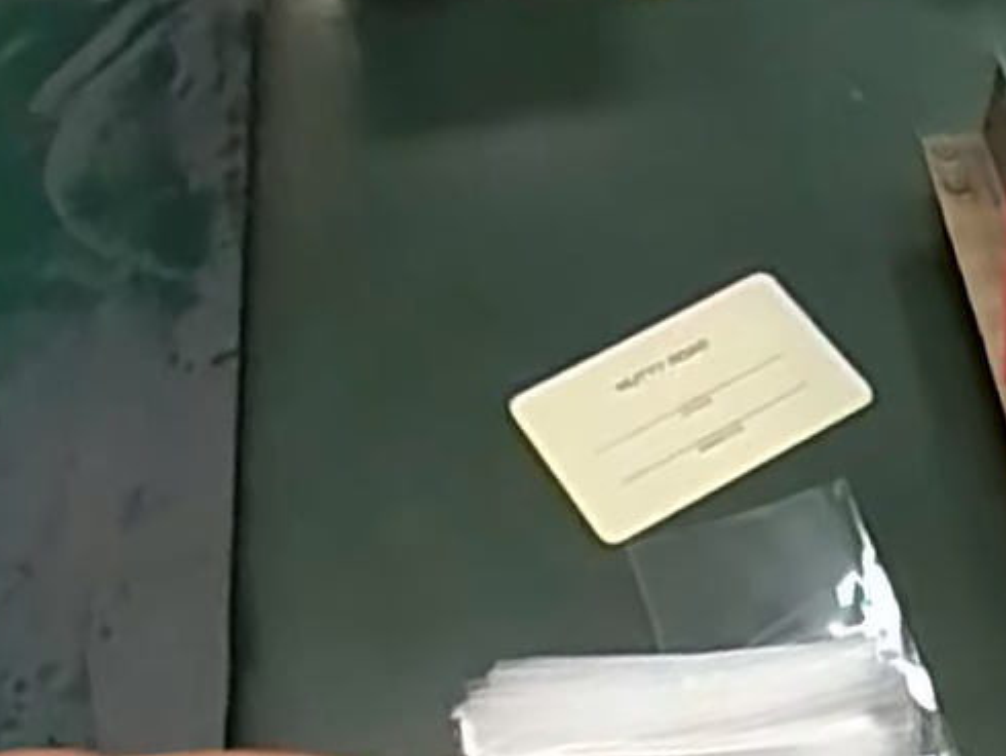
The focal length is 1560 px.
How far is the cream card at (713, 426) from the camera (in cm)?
42.0
